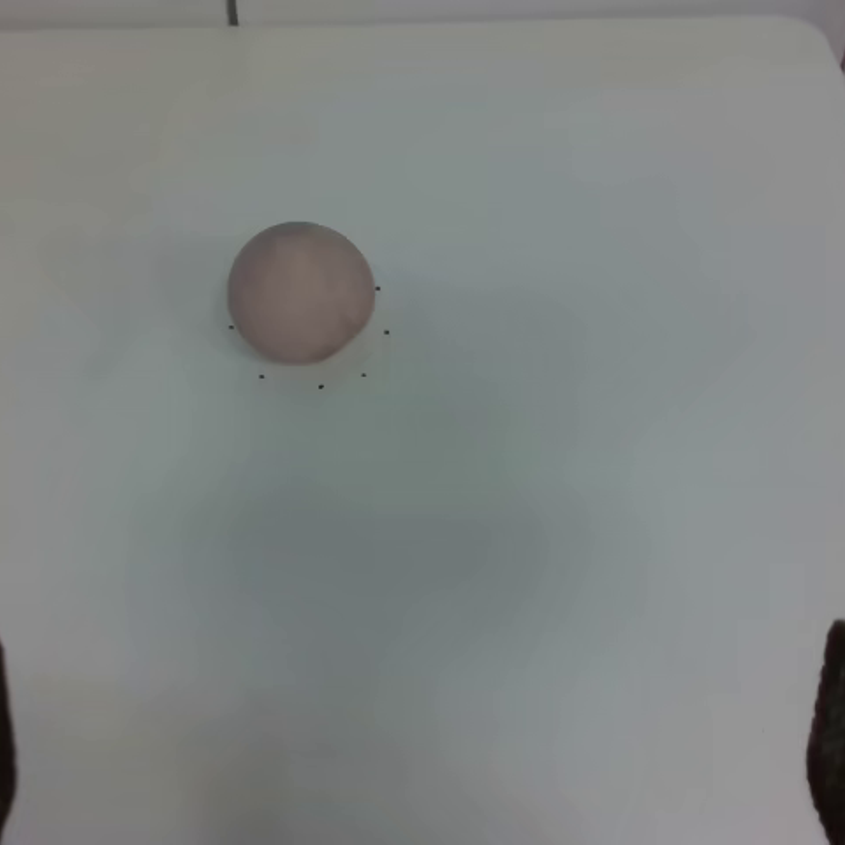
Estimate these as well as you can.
Would a ruler show the peach near <301, 291> as wider than 0.16 meters?
1: No
2: Yes
=> 1: No
